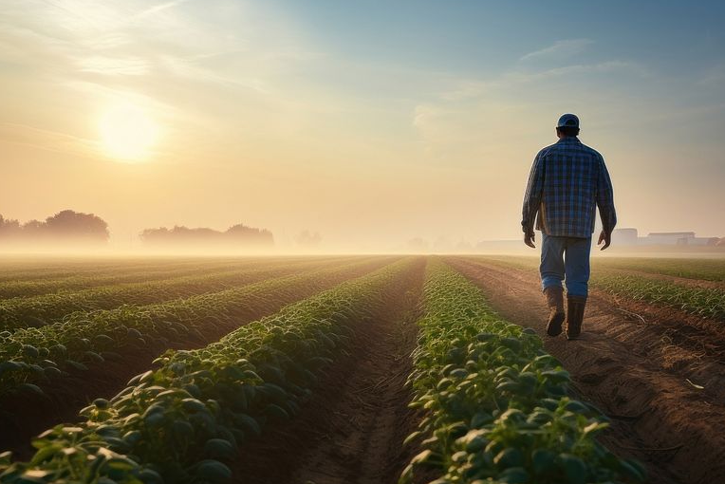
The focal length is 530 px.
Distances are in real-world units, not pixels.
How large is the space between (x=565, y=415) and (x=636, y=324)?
8.78 meters

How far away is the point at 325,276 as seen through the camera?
3269 cm

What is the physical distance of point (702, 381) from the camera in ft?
21.5

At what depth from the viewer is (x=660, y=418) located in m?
5.31

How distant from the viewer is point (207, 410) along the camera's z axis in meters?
4.27

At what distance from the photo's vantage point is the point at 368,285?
20.6 meters

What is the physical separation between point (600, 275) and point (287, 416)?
24.0m

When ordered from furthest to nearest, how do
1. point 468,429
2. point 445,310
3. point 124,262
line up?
point 124,262 → point 445,310 → point 468,429

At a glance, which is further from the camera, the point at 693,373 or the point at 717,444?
the point at 693,373

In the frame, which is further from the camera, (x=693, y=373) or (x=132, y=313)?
(x=132, y=313)

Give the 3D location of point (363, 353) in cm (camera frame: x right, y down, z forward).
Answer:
(3, 226, 1060)

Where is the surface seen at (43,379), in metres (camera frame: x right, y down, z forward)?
(-4.50, 1.94, 7.49)

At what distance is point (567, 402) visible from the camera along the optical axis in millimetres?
3318

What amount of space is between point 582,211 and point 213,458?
5.99 m

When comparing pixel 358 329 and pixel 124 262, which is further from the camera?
pixel 124 262

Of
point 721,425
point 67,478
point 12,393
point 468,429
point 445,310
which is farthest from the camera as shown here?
point 445,310

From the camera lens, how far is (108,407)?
14.0 feet

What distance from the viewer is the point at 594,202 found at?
7.93m

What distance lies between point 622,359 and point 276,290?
15639mm

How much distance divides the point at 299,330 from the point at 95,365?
3.75 meters

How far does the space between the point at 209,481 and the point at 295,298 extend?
1779cm

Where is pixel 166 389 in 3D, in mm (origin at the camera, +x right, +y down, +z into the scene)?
(-1540, 1166, 4155)

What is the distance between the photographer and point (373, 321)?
47.5 feet
